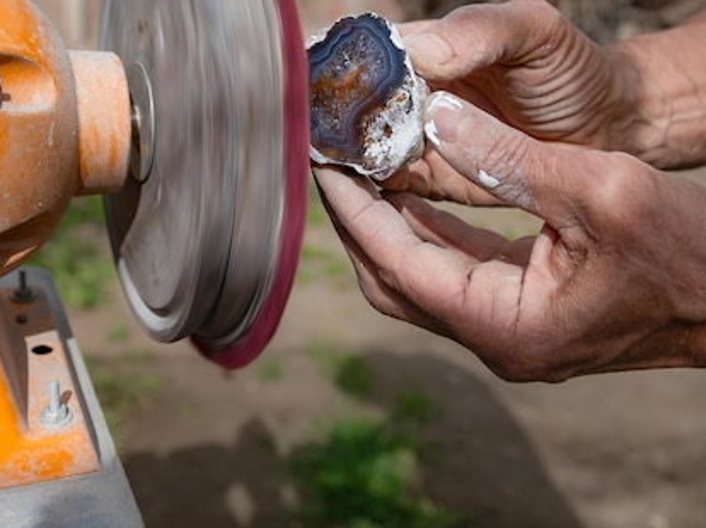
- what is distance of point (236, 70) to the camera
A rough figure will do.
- around 19 in
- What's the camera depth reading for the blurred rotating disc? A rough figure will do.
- around 19 in
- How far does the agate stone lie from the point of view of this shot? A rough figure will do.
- around 22 in
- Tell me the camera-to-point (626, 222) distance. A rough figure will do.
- around 19 in
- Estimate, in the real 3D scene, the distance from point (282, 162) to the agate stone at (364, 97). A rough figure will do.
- around 3 in
